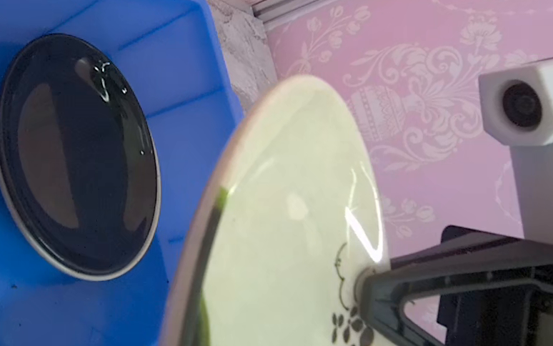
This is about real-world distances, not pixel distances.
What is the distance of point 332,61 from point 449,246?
601mm

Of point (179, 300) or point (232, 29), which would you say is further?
point (232, 29)

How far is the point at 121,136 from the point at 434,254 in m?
0.22

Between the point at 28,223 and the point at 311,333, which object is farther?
the point at 28,223

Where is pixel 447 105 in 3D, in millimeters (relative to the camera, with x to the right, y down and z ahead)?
(233, -97, 759)

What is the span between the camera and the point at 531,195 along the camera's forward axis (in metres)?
0.26

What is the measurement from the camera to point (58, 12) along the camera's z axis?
0.869 feet

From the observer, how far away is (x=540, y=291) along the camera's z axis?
0.22 m

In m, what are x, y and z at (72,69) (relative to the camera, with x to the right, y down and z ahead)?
(-0.137, -0.065, 0.299)

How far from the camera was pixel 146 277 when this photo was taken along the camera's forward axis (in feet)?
1.20

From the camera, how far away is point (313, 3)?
79.5 centimetres

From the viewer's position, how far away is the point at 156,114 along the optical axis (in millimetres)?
372

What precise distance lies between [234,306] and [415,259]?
0.376 ft

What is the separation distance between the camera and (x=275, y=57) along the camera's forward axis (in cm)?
83.9

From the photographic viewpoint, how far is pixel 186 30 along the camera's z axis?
1.164 ft

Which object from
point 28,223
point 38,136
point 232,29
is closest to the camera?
point 28,223

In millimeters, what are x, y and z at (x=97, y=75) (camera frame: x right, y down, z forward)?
(-128, -65, 322)

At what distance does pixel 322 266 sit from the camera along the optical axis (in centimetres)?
17.8

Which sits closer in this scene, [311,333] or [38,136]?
[311,333]

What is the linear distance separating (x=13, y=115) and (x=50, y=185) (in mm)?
47

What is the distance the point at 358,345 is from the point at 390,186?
60.9 cm

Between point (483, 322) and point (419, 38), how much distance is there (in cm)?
59.9

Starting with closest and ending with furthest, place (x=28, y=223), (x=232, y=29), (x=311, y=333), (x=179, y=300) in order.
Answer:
(x=179, y=300) → (x=311, y=333) → (x=28, y=223) → (x=232, y=29)
